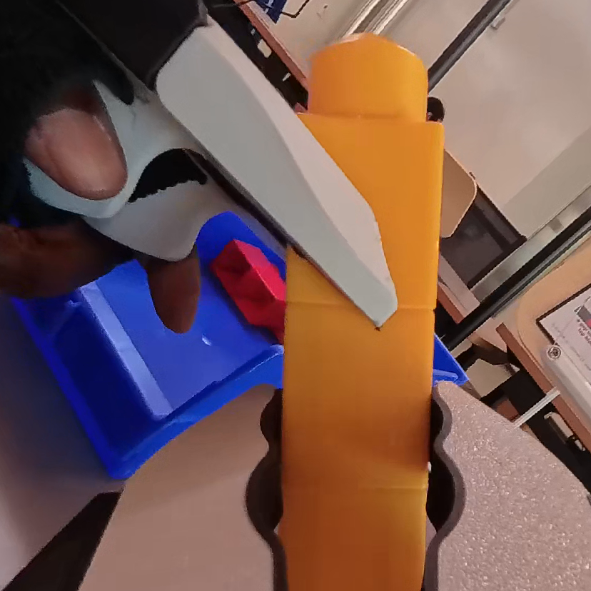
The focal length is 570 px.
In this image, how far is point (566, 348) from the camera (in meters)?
0.531

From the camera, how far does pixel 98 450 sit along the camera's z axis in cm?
24.8

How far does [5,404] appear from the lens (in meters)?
0.244

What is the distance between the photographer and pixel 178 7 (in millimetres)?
107
